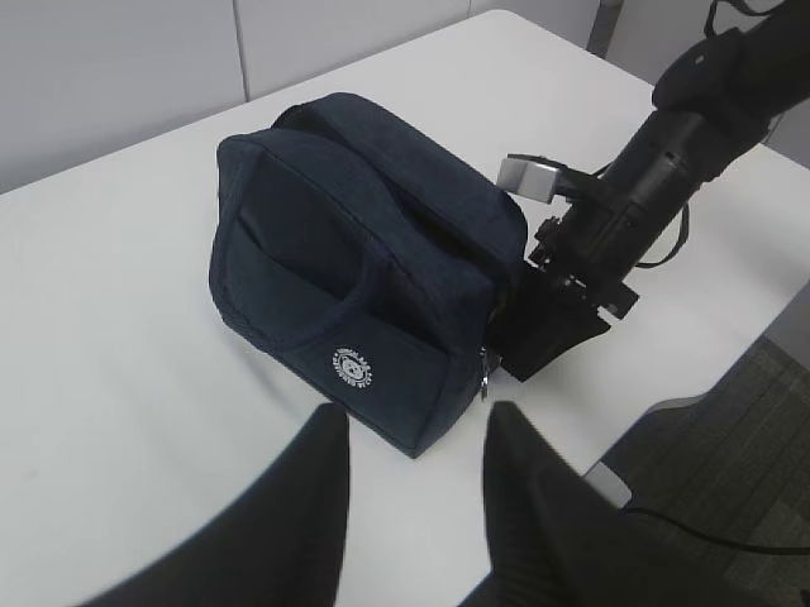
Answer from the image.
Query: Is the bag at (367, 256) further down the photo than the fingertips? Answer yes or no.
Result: no
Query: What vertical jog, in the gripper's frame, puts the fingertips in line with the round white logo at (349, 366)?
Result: 135 mm down
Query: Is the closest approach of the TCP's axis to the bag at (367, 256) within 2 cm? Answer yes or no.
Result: no
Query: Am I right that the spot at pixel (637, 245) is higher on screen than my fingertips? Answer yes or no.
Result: yes
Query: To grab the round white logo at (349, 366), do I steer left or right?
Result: left
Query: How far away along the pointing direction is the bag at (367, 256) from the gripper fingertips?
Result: 243 mm
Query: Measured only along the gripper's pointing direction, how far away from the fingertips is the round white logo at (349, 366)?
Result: 279 mm
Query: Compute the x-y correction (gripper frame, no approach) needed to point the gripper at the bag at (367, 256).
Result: 26 mm left, then 43 mm down
